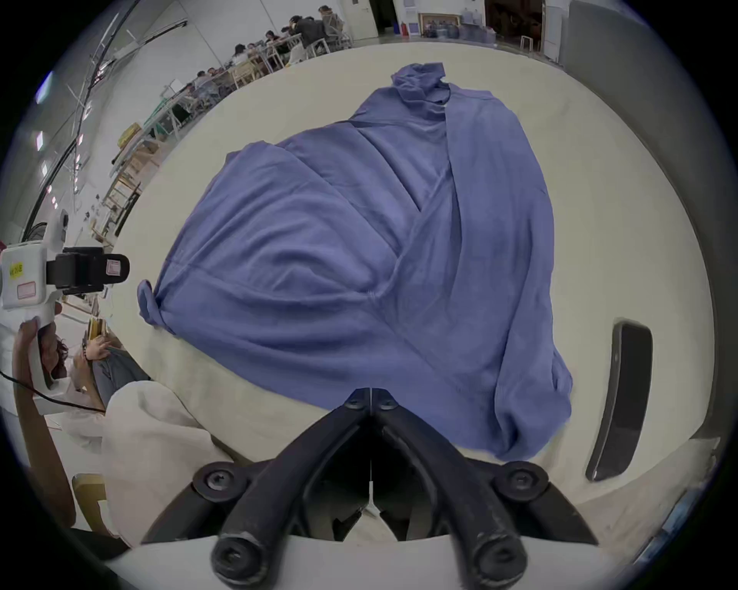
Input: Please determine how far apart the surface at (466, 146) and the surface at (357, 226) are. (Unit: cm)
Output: About 15.7cm apart.
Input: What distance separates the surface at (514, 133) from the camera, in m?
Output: Somewhere near 0.199m.
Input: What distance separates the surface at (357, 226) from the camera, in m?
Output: It's about 0.186m away.
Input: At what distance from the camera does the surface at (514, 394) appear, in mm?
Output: I'd estimate 123mm.
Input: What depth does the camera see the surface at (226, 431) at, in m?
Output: About 0.159m from the camera.
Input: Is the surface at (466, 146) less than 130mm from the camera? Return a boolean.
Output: false
